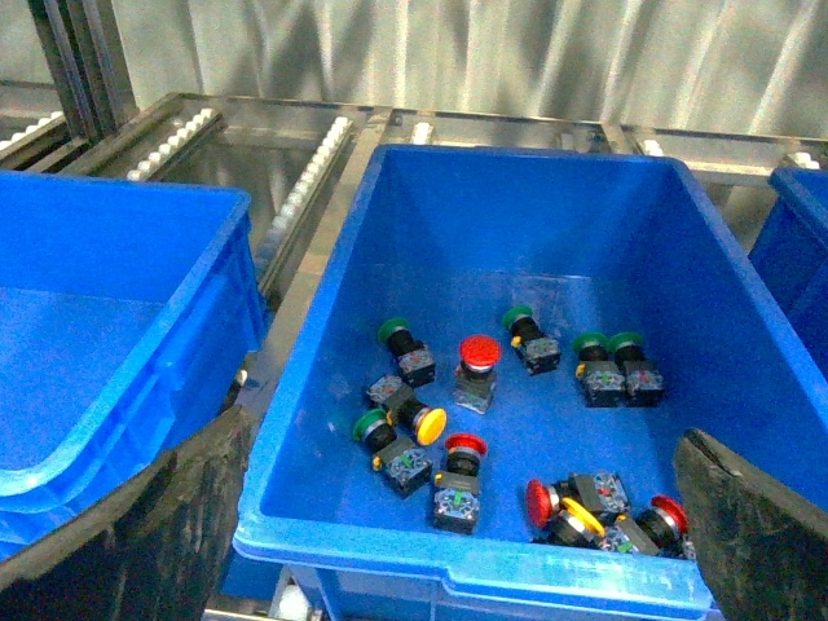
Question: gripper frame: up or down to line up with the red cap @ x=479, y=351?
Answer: Down.

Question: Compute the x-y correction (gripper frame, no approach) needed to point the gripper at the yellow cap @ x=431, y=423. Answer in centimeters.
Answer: Right: 0.7 cm; down: 25.0 cm.

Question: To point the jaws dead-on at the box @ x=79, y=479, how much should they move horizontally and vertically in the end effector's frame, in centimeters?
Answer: Left: 20.1 cm; down: 15.8 cm.

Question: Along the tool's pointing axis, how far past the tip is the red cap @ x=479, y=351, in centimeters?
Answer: 35.5 cm.

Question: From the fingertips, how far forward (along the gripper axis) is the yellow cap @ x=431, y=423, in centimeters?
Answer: 28.1 cm.

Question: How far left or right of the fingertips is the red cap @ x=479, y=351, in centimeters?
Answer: Right: 5.7 cm.

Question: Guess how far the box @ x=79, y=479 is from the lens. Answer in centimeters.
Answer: 29.4 cm.

